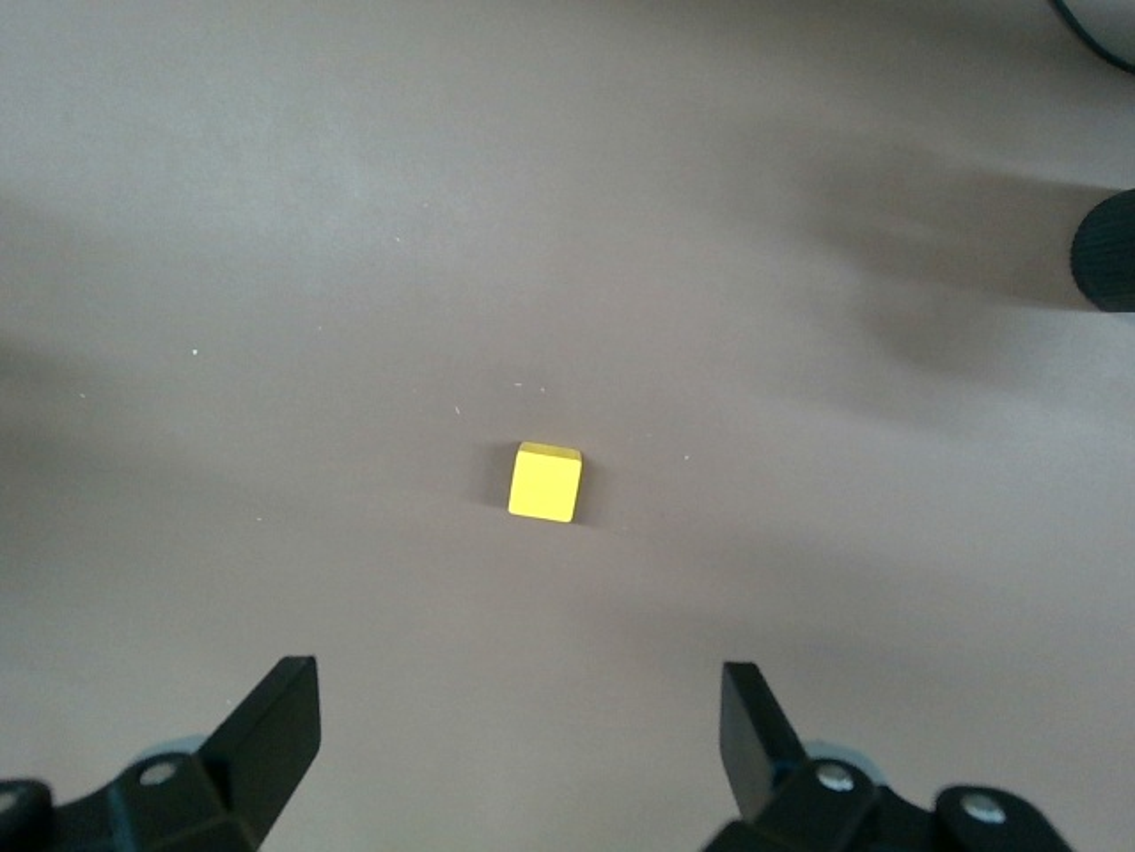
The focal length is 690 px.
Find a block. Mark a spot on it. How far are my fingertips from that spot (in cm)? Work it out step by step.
Where the fingertips would meet: pixel (526, 678), depth ≈ 16.4 cm
Block: pixel (545, 483), depth ≈ 52.3 cm
Ahead = object depth − fingertip depth = 52.3 − 16.4 = 35.9 cm
Right of the fingertips ≈ -0.9 cm
Down from the fingertips ≈ -1.8 cm
Total distance = √(ahead² + right² + down²) = √(35.9² + (-0.9)² + (-1.8)²) = 36.0 cm
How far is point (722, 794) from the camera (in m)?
0.611
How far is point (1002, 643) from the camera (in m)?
0.590
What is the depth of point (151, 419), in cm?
56.6
